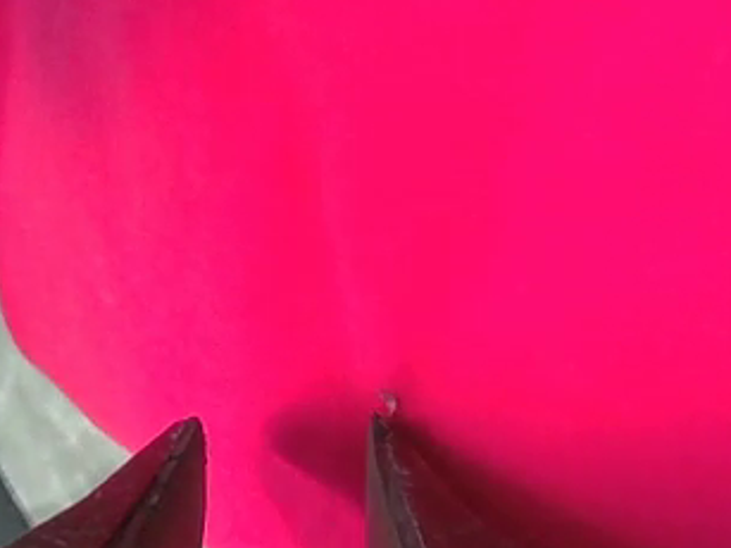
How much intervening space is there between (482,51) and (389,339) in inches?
1.97

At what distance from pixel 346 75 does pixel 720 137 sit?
0.06m

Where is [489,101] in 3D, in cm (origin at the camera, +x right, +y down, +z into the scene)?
(1.7, -2.4, 13.6)

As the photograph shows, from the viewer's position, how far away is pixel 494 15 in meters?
0.13

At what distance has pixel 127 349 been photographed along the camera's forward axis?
211 mm

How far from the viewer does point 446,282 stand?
148mm

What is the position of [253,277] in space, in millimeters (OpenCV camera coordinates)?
(-21, 1, 177)

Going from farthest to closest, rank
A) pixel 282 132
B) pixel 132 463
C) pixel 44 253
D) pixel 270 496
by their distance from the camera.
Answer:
pixel 44 253 → pixel 270 496 → pixel 282 132 → pixel 132 463

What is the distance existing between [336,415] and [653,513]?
0.06m

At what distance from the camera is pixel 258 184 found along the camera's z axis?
6.72 inches

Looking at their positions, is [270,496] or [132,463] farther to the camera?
[270,496]

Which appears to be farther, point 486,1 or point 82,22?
point 82,22

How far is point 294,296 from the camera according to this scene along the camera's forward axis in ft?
0.56

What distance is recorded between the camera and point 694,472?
130 mm

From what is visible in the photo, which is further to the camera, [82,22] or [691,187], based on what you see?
[82,22]

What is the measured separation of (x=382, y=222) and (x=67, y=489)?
200 millimetres

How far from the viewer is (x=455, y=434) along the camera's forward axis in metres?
0.15

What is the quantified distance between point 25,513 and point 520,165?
0.894ft

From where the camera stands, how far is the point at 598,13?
122 millimetres

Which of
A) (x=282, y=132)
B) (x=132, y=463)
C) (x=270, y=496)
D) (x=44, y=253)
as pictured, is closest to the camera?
(x=132, y=463)

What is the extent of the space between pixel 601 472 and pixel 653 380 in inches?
0.66

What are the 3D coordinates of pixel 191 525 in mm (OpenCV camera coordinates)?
(-26, 37, 136)

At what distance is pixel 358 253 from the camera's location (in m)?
0.16
